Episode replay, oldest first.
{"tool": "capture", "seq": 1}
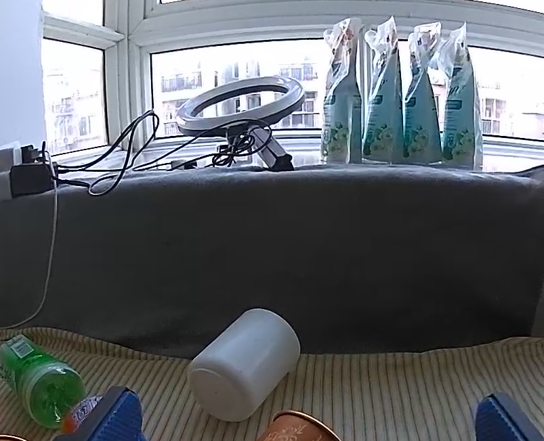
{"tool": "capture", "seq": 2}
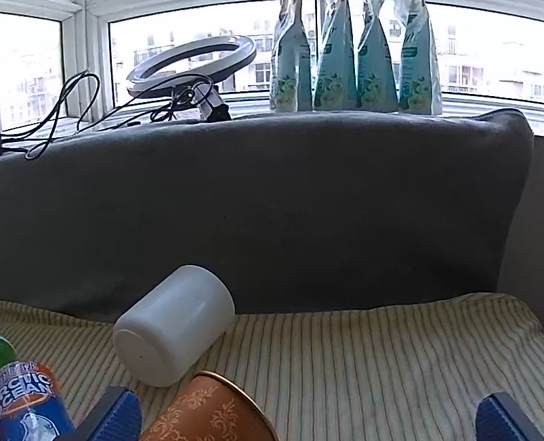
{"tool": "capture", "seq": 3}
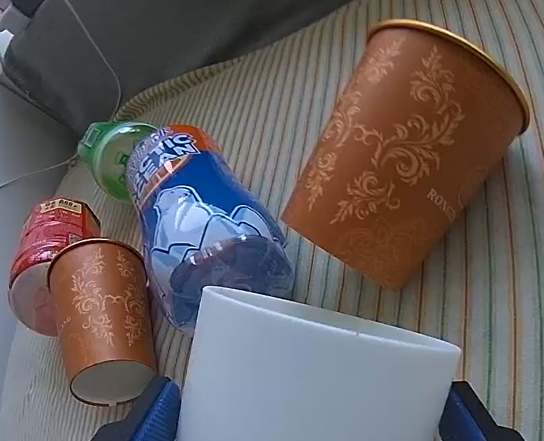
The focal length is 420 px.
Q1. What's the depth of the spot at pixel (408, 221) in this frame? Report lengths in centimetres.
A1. About 11.6 cm.

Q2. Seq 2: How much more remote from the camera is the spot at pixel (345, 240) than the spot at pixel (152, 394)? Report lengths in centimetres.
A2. About 11.9 cm.

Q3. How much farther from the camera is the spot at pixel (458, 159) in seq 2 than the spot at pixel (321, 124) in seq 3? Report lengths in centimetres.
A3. 16.2 cm.

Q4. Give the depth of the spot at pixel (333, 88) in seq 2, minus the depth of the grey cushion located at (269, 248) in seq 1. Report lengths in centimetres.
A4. 11.1 cm.

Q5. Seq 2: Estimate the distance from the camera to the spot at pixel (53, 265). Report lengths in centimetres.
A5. About 45.6 cm.

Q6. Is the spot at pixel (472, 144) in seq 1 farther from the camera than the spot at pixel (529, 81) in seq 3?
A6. Yes.

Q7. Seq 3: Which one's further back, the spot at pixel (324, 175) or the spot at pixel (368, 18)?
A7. The spot at pixel (368, 18).

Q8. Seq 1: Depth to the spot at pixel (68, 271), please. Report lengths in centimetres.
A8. About 49.3 cm.

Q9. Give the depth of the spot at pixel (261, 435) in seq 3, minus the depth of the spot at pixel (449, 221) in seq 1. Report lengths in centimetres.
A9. -35.5 cm.

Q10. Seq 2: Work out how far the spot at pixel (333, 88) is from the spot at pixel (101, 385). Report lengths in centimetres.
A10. About 47.4 cm.

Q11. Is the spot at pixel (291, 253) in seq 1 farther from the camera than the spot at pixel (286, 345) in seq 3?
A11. Yes.

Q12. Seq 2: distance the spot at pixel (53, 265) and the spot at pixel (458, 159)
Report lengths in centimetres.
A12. About 47.3 cm.

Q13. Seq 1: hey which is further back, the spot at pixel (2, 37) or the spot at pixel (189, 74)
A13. The spot at pixel (189, 74).

